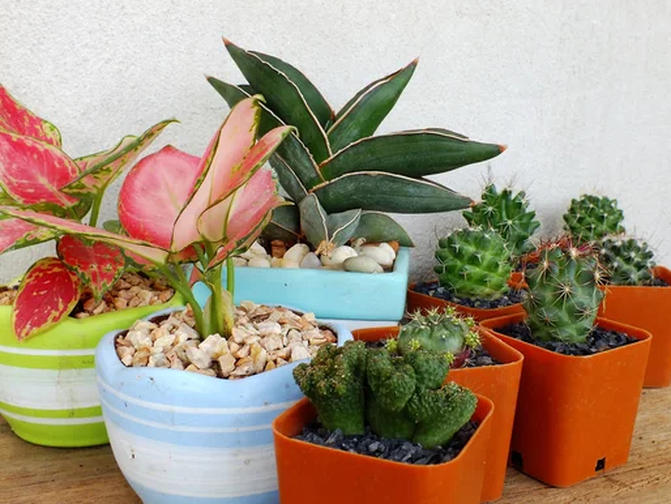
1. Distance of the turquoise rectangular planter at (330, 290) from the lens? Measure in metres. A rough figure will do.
Roughly 0.52 meters.
